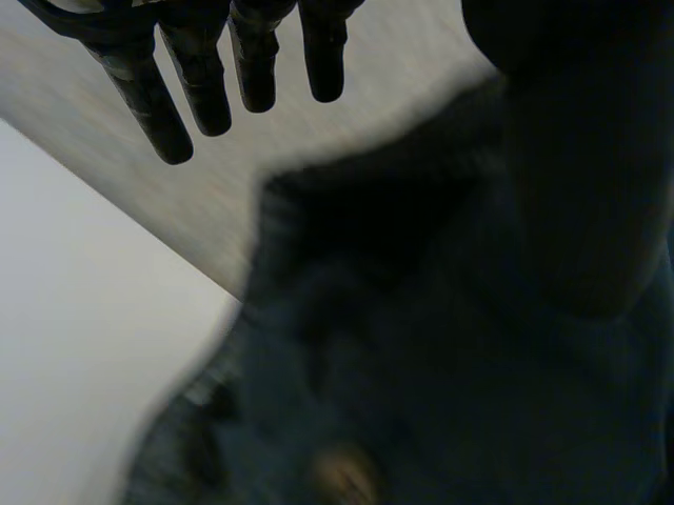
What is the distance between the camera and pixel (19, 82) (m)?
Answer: 0.467
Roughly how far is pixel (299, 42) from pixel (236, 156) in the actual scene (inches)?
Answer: 6.3
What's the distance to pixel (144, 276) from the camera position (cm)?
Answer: 47.5
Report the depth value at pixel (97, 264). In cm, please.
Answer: 44.6
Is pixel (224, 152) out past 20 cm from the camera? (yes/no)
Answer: Yes.
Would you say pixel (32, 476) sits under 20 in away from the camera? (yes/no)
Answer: Yes.
